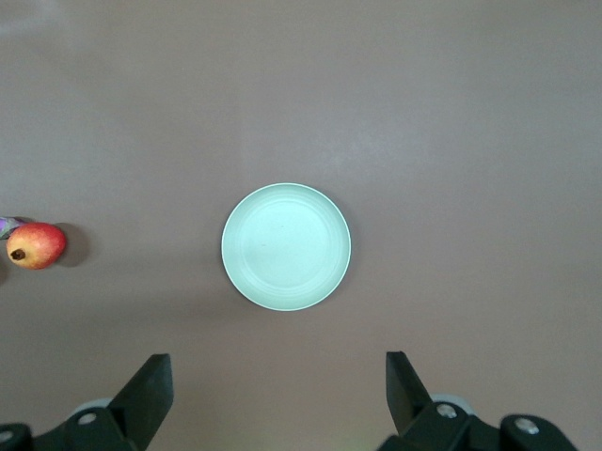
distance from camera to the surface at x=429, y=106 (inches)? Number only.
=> 25.2
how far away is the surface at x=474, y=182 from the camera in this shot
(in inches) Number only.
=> 25.8
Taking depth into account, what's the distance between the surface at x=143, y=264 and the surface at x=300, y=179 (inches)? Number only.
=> 12.7
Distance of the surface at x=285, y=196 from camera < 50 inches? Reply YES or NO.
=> YES
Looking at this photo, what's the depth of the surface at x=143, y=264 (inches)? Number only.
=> 25.8
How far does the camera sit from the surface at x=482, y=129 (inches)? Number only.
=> 25.4
